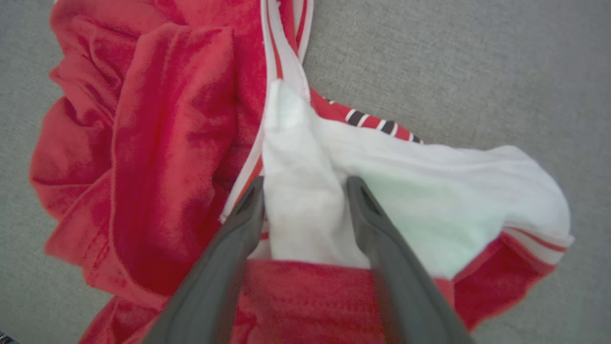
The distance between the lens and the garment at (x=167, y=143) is 8.9 cm.
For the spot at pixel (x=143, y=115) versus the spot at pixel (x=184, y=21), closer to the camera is the spot at pixel (x=143, y=115).
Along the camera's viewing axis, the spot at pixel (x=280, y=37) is 11.1 cm out.
